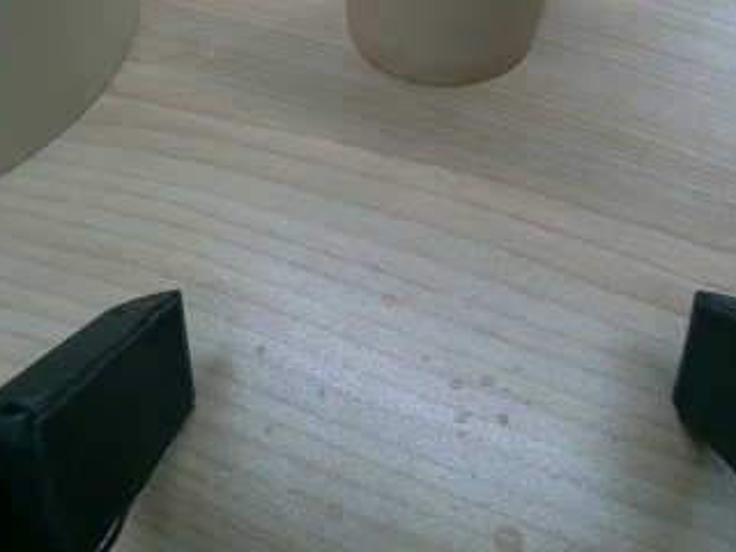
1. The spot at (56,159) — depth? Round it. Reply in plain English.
Looking through the camera, the spot at (56,159) is about 5 inches away.
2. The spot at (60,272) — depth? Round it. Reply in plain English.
Looking through the camera, the spot at (60,272) is about 4 inches away.
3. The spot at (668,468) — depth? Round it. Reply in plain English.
Looking through the camera, the spot at (668,468) is about 4 inches away.
